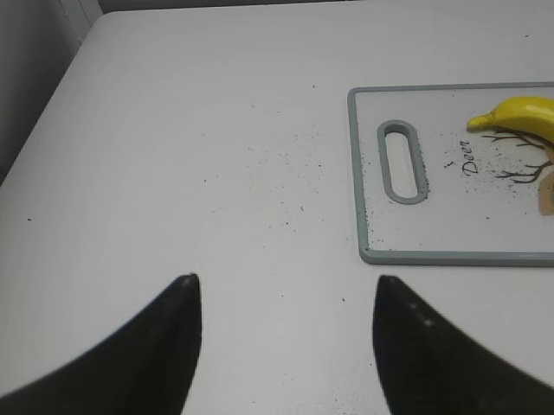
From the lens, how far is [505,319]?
330 mm

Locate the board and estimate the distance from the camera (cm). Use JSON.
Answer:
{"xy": [363, 173], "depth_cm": 42.3}

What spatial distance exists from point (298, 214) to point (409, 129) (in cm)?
15.8

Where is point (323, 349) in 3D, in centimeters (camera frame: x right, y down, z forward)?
(3.3, 11.8, 32.5)

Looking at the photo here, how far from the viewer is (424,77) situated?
0.51 m

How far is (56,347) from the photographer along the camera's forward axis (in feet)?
1.12

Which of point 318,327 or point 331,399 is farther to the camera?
point 318,327

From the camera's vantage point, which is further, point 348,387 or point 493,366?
point 348,387

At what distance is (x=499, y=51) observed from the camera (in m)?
0.53

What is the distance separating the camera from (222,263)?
0.38 metres

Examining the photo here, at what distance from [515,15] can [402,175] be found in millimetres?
331

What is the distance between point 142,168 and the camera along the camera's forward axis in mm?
455

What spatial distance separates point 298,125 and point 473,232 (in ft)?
0.70

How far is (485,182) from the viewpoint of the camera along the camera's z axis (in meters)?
0.40

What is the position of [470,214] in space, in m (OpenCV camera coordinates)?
(0.171, 0.018, 0.383)

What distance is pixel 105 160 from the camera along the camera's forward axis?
0.47m

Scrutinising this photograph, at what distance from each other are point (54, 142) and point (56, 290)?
19.6 cm

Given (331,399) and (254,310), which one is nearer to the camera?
(331,399)
